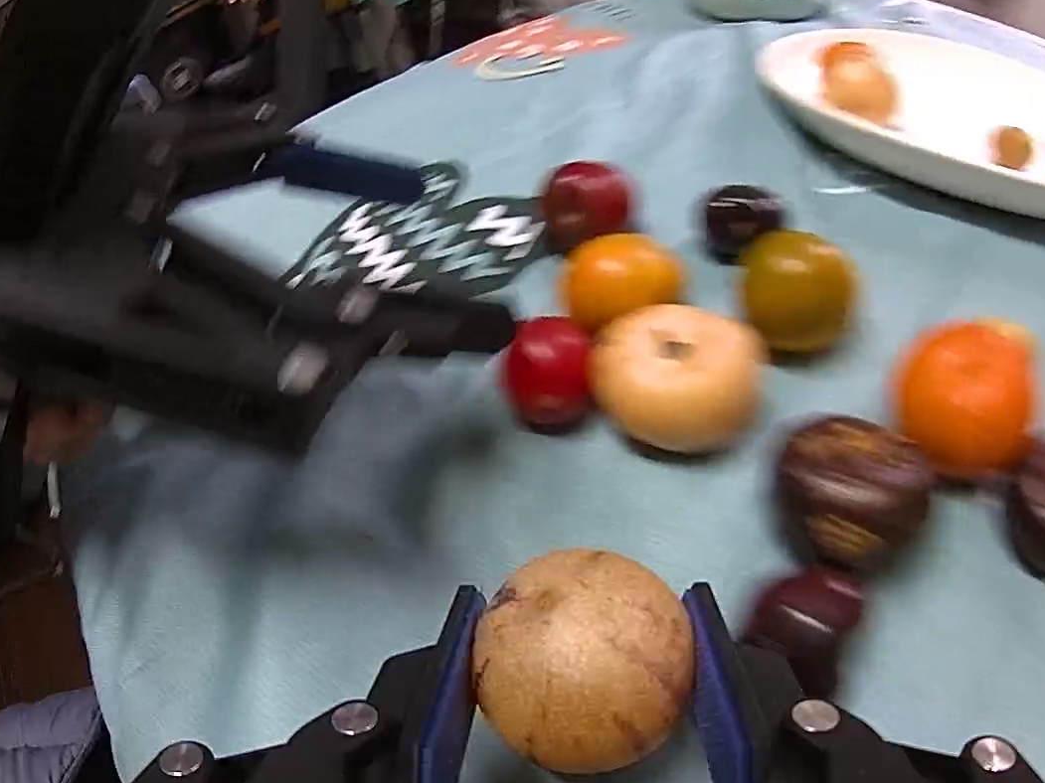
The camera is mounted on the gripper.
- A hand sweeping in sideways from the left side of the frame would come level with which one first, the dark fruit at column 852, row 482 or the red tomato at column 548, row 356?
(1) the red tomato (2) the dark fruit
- 1
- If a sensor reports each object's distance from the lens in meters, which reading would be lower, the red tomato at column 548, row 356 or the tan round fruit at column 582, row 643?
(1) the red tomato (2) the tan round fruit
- 2
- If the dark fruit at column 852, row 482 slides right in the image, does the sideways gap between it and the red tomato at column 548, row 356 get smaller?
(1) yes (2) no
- 2
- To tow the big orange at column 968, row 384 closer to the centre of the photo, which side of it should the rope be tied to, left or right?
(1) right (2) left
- 2
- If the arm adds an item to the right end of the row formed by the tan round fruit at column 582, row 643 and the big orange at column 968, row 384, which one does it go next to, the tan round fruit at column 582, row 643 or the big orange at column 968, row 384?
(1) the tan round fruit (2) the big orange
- 2
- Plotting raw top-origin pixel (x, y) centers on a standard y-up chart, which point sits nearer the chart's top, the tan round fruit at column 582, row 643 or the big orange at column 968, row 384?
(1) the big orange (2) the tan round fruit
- 2
